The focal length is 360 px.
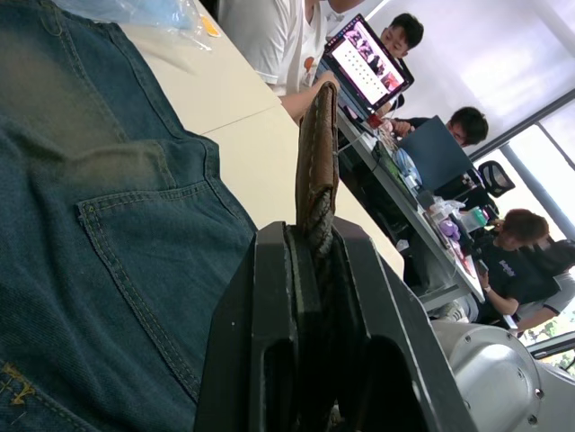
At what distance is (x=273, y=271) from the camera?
67 mm

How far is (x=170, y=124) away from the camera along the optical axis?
377 millimetres

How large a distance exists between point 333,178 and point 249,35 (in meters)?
0.89

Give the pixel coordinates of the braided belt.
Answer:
[316,166]

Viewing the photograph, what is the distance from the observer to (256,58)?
34.25 inches

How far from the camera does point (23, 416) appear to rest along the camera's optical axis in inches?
6.25

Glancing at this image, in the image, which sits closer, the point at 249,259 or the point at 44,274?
the point at 249,259

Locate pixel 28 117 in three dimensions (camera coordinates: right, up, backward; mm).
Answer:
(-187, 71, -253)

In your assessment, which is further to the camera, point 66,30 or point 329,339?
point 66,30

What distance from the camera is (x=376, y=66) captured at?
1554 millimetres

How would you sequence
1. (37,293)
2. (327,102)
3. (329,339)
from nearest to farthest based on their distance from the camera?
(329,339) → (327,102) → (37,293)

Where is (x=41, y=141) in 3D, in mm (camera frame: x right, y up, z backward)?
(-172, 52, -246)

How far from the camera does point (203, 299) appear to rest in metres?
0.28

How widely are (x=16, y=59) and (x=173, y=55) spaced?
232 mm

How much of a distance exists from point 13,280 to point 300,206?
178 mm

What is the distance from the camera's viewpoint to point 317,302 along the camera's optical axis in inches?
2.52

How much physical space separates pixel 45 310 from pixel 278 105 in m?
0.60

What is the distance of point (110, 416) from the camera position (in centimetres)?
18.3
